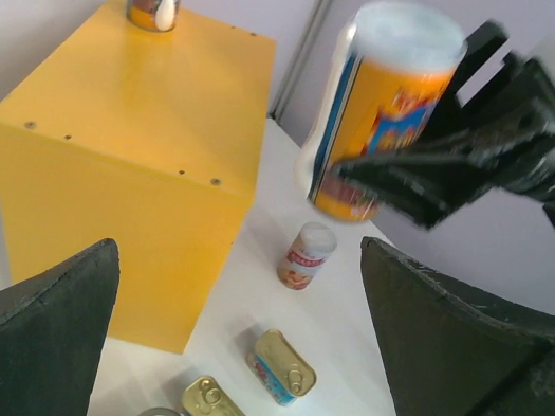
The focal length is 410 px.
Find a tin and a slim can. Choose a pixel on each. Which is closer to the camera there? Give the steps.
Tin: at (285, 374), depth ≈ 58.8 cm
Slim can: at (401, 49), depth ≈ 21.4 cm
Depths: 21.4 < 58.8
Closer to the camera: slim can
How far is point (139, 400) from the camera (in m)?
0.552
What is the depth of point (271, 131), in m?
1.075
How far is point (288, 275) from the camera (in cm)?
73.9
